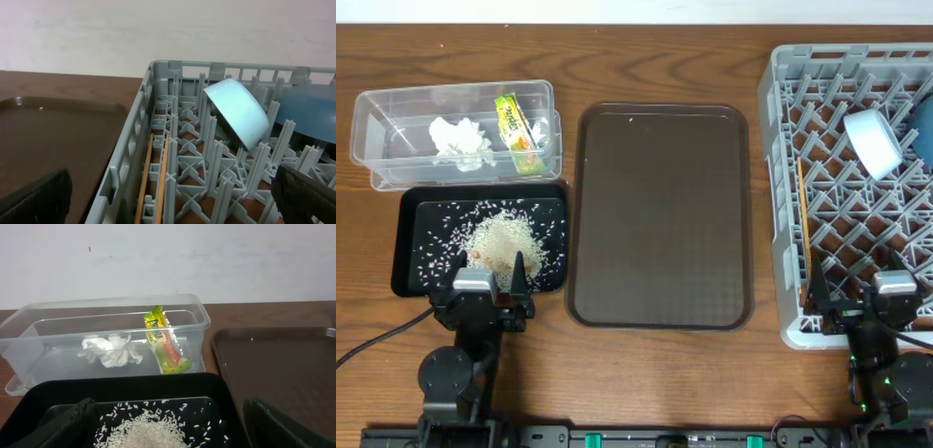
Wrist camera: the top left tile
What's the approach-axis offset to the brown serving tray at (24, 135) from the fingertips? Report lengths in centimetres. That'd be 24.6 cm.
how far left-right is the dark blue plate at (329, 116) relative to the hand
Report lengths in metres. From here, 0.211 m right.
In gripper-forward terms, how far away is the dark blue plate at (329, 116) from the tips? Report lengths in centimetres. 17.0 cm ahead.
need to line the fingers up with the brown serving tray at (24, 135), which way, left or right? Left, as far as I can tell.
